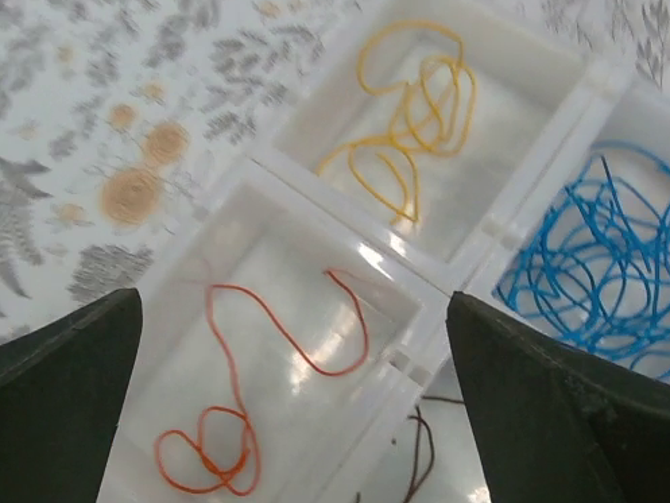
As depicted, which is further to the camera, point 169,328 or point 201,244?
point 169,328

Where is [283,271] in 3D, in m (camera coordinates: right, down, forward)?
(-0.031, 0.012, 0.314)

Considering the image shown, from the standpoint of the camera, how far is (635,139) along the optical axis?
0.312 meters

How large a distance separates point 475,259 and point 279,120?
4.43 inches

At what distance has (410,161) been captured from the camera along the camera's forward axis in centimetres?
32.4

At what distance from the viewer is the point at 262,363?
30.0 cm

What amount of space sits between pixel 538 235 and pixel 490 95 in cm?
9.9

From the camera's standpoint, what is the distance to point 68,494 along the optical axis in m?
0.102

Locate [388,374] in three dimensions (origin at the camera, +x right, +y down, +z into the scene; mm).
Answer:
(22, 52, 226)

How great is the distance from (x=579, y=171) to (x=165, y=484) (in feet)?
0.974

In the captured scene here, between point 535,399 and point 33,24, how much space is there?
0.416 meters

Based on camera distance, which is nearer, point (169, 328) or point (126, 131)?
point (169, 328)

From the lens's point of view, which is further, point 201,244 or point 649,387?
point 201,244

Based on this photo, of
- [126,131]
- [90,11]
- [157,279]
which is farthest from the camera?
[90,11]

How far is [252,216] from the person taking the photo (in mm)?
279

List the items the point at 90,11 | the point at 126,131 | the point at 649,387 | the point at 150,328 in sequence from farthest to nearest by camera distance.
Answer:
the point at 90,11
the point at 126,131
the point at 150,328
the point at 649,387

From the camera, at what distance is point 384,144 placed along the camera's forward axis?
1.081 ft

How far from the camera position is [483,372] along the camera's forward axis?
0.126 meters

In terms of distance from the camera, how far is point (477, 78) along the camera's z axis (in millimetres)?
341

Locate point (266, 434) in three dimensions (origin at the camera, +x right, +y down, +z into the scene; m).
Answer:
(-0.038, 0.100, 0.288)

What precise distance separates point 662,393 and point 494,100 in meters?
0.283

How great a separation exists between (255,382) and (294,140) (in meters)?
0.135

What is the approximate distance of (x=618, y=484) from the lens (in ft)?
0.245
